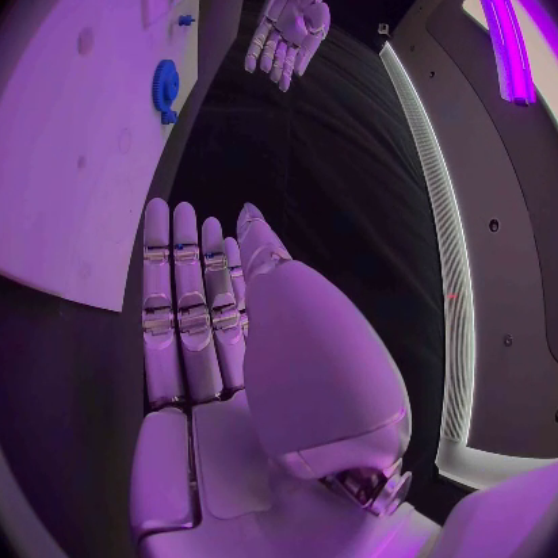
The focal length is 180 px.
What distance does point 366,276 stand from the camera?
2.742 ft

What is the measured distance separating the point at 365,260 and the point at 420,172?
109.9 centimetres

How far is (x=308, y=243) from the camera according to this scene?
0.756 meters

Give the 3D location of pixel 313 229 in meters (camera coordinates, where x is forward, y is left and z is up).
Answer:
(0.773, -0.149, 0.171)

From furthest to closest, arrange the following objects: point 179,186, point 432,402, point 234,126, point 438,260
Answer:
point 438,260 → point 432,402 → point 234,126 → point 179,186

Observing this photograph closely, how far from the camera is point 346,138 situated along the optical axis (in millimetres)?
945

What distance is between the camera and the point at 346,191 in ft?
2.854

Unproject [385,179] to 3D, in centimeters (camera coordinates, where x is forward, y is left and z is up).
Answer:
(100.4, -68.9, 51.9)

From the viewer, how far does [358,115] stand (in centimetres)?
103.7

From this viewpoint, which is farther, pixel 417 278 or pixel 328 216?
pixel 417 278

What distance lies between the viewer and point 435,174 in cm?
117.3

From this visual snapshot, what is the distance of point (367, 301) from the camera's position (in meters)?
0.821

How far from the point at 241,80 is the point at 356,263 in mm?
1033

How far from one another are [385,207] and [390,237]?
0.152m

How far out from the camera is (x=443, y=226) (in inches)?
43.30

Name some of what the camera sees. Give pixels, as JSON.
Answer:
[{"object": "gear", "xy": [165, 88]}]

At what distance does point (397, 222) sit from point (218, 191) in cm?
102.0

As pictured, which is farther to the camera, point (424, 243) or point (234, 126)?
point (424, 243)
